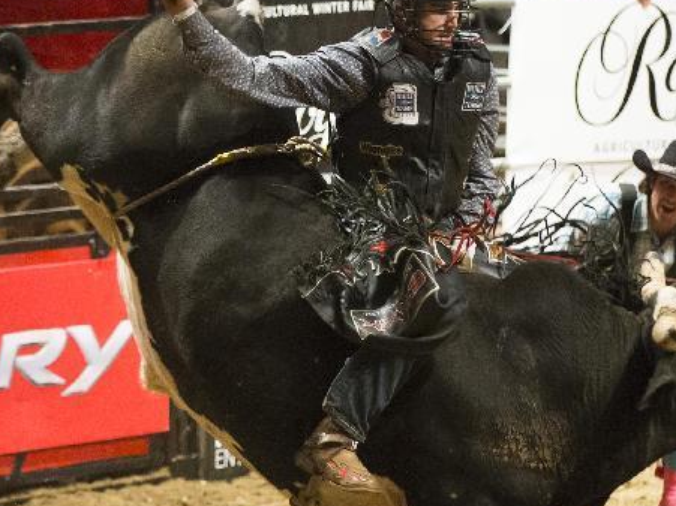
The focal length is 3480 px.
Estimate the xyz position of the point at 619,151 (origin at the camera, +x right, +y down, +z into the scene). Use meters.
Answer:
(1.19, -0.43, 14.71)

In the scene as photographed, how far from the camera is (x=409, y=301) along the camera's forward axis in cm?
821

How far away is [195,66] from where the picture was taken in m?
8.25

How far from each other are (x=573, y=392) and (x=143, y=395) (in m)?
5.62

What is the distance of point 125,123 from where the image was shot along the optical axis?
28.7 feet

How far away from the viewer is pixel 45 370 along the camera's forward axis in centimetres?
1338

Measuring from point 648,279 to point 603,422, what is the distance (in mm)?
581

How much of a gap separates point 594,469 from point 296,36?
5122mm

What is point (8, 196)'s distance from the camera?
43.5 feet

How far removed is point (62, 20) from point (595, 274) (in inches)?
214

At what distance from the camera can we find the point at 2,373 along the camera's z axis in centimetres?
1319

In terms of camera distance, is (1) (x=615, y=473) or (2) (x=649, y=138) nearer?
(1) (x=615, y=473)

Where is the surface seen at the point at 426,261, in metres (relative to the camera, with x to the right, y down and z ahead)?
(0.21, 0.02, 8.33)

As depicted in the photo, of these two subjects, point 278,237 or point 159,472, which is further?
point 159,472

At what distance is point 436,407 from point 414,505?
0.26 m

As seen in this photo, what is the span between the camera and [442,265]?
860 cm

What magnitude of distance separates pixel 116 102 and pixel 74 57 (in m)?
4.96

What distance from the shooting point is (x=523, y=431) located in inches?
329

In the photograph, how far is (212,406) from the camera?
8634 mm

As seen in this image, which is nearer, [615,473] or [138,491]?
[615,473]

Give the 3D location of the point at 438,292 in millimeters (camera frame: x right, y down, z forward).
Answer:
(237, 94, 8208)
